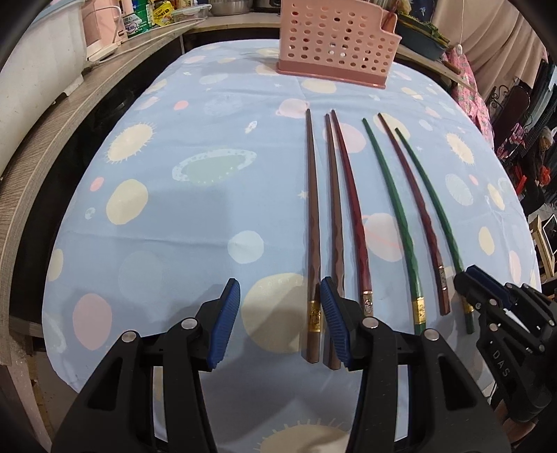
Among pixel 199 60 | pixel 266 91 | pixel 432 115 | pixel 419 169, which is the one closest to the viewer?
pixel 419 169

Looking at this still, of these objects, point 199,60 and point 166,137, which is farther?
point 199,60

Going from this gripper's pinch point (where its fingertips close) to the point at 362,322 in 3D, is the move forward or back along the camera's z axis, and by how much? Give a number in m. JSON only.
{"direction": "back", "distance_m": 0.055}

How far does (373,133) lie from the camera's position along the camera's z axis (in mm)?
209

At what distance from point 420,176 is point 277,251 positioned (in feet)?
0.56

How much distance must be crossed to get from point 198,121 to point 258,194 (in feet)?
0.40

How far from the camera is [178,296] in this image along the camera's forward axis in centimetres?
12.5

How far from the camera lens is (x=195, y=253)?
0.14m

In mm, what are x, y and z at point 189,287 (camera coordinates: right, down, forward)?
(-59, 40, 128)

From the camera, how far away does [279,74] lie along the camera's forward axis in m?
0.26

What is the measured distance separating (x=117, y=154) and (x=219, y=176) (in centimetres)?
13.9

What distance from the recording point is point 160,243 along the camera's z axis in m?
0.14

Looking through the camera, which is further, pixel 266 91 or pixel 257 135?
pixel 266 91

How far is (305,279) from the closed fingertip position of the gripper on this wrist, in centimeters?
1.8

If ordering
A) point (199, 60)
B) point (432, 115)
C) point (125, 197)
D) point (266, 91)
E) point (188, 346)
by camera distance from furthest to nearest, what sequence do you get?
point (199, 60)
point (432, 115)
point (266, 91)
point (125, 197)
point (188, 346)

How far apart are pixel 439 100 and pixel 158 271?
554 mm

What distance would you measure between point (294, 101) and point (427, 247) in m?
0.21

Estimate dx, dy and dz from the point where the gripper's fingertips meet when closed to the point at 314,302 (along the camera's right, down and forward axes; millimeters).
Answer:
(22, 13, -5)

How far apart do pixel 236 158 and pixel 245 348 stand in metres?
0.15

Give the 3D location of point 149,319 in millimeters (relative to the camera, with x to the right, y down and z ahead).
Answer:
(-88, 63, 115)

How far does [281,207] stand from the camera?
15.8 cm

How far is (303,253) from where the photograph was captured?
0.471 ft

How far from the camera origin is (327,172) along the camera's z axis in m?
0.18

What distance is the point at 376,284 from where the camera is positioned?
0.14m

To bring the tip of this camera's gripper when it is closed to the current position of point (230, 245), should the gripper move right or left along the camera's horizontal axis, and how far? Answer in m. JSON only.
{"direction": "left", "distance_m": 0.033}

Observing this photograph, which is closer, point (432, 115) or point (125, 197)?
point (125, 197)

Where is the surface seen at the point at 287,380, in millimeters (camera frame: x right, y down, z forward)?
(5, 93, 105)
